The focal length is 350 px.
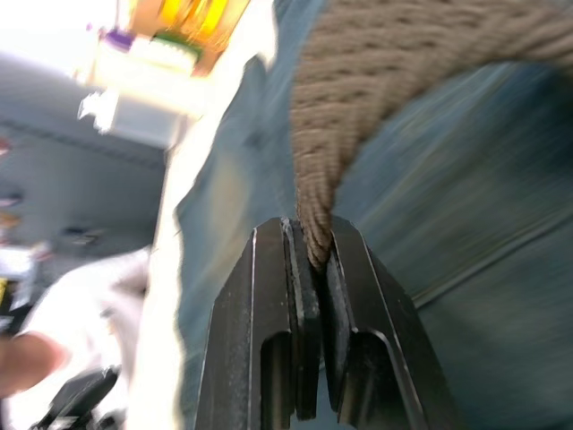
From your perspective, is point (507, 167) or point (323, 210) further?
point (507, 167)

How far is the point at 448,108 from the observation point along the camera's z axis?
13.6 centimetres

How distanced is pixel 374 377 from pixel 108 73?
558 mm

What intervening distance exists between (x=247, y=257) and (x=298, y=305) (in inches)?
0.58

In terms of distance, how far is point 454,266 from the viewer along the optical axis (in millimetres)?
124

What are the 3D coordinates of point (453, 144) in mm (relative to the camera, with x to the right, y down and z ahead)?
(62, -25, 129)

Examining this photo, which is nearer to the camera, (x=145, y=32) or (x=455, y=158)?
(x=455, y=158)

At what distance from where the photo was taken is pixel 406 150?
0.485ft

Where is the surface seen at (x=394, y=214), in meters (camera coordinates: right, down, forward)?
(0.047, 0.001, 0.152)

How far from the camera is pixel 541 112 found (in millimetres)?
106

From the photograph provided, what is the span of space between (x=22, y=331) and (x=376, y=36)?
1097mm

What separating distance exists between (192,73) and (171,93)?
0.161 ft

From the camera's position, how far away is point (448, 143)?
131 millimetres

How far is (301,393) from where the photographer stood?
2.49 inches

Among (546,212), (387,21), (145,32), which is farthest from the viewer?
(145,32)

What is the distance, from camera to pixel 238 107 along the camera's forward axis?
403 mm

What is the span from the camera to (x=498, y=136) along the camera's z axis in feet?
0.383

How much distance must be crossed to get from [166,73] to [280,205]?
37.3 centimetres

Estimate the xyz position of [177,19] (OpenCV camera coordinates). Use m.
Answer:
(-0.148, -0.268, 0.492)

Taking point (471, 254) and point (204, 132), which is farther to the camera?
point (204, 132)

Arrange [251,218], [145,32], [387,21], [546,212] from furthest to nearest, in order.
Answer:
[145,32] > [251,218] > [546,212] > [387,21]

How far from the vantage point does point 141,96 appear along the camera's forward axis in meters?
0.524

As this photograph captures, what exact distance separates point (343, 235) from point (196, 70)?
567mm
